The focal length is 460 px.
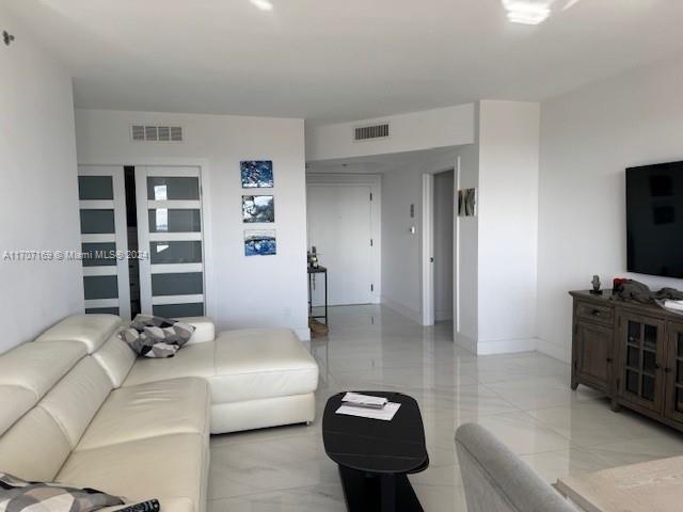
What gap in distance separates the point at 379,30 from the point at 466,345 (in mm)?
3433

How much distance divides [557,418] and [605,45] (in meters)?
2.63

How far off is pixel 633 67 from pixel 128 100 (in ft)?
14.4

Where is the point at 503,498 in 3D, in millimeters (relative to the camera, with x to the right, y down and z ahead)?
(285, 429, 811)

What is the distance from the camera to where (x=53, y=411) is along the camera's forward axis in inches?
79.5

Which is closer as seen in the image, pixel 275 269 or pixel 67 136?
pixel 67 136

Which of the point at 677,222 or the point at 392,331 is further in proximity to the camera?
the point at 392,331

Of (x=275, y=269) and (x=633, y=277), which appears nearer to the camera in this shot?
(x=633, y=277)

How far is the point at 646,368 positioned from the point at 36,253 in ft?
13.2

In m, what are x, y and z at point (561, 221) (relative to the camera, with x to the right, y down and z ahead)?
(2.15, -0.34, 4.48)

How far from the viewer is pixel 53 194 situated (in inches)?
123

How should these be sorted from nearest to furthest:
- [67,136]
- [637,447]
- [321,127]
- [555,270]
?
1. [637,447]
2. [67,136]
3. [555,270]
4. [321,127]

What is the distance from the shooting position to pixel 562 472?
258cm

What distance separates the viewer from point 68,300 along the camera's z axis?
3.32 metres

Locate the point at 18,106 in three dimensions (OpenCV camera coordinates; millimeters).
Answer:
(-1886, -876, 2684)

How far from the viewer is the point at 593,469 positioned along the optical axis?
261 centimetres

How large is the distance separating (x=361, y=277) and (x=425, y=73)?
463 cm

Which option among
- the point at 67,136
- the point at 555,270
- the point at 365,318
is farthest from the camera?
the point at 365,318

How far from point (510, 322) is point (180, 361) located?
3.38 m

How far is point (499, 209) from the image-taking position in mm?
4730

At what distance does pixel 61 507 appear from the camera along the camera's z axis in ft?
4.18

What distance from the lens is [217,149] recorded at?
199 inches

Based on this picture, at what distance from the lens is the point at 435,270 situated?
6.43m
